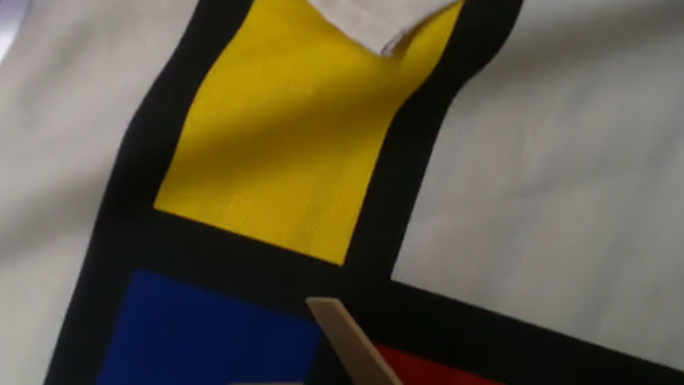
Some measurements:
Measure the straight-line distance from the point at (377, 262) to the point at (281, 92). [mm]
Roughly 80 millimeters.
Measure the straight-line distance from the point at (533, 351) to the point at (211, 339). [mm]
Roughly 133 millimeters.
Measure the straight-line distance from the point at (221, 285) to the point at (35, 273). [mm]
Roughly 76 millimeters.
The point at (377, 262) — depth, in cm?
Depth: 30.8 centimeters.
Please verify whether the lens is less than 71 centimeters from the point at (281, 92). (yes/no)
yes
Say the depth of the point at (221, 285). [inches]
11.9 inches or so.
